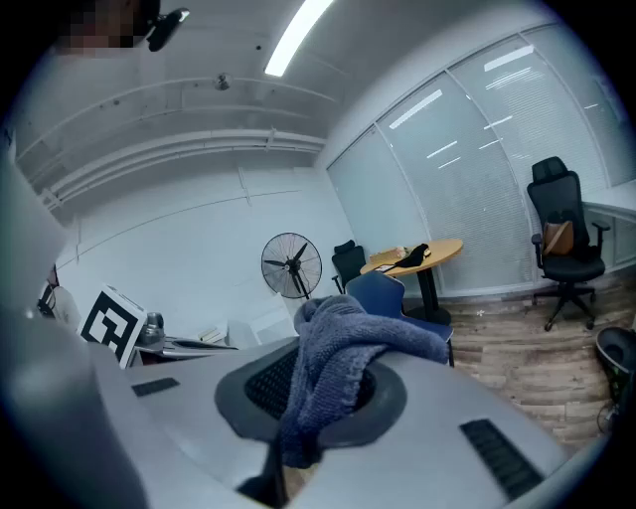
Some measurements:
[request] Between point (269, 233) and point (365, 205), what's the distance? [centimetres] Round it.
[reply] About 138 cm, straight-line.
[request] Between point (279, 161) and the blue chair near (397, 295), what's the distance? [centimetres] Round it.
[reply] About 251 cm, straight-line.
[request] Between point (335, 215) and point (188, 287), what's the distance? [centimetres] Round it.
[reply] About 226 cm, straight-line.
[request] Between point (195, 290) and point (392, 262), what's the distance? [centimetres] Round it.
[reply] About 202 cm, straight-line.
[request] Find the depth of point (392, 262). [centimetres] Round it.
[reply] The camera is 126 cm from point (392, 262).
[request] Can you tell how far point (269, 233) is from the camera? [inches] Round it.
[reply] Roughly 75 in.
